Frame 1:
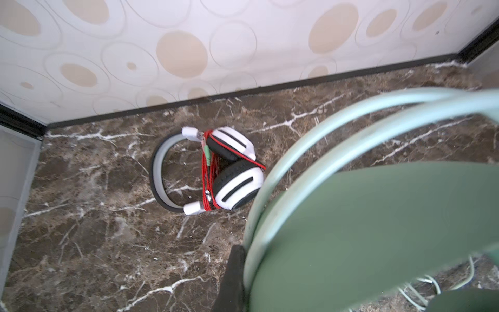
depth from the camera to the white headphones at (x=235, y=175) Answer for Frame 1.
The depth at the white headphones at (x=235, y=175) is 279 millimeters.
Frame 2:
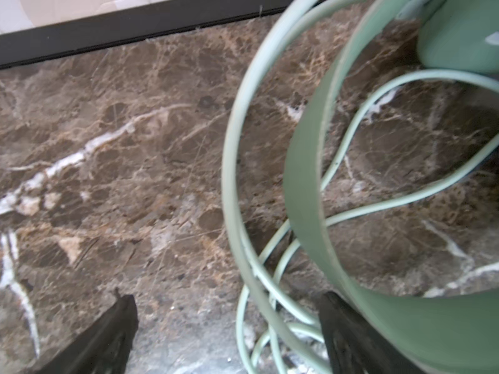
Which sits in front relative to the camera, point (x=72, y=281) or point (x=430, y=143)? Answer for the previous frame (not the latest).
In the depth comparison of point (x=72, y=281) and point (x=430, y=143), the closer one is point (x=72, y=281).
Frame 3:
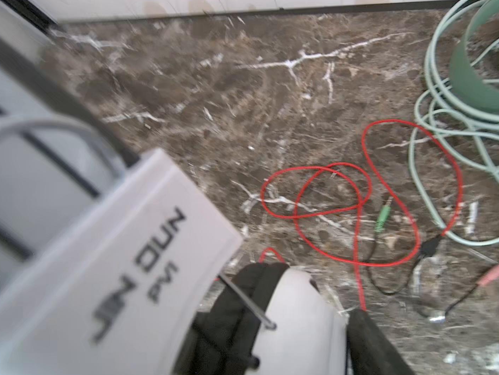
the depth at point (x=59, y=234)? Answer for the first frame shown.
The distance from the camera to point (x=59, y=234) is 356 millimeters.
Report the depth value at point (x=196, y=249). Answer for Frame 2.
Relative to the camera, point (x=196, y=249) sits at a depth of 123 millimeters.
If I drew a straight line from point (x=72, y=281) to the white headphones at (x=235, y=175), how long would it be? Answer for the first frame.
The distance separating point (x=72, y=281) and the white headphones at (x=235, y=175) is roughly 366 millimeters.
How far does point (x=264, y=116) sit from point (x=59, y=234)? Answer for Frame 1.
The actual distance between point (x=59, y=234) and point (x=264, y=116) is close to 494 millimeters.
